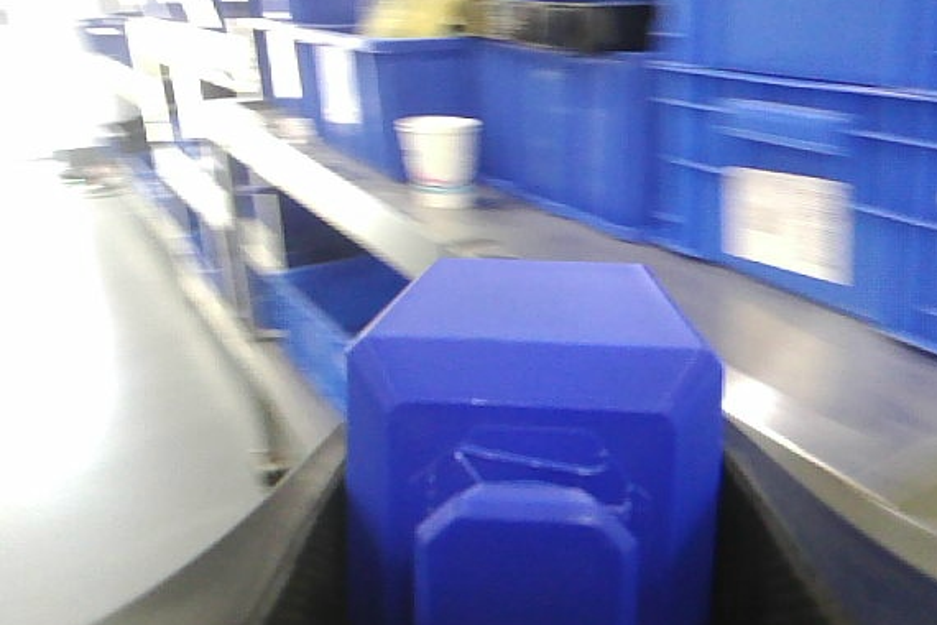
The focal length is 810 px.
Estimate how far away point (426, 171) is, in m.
0.898
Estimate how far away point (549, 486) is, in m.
0.091
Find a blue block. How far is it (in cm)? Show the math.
Location: (535, 423)
Edge pixels: (347, 479), (717, 479)
Apparent span = 717 − 347 = 370 px
True span ≈ 4.4 cm
Depth = focal length × true span / apparent span = 810 × 4.4 / 370 = 9.6 cm
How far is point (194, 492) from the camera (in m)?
1.886
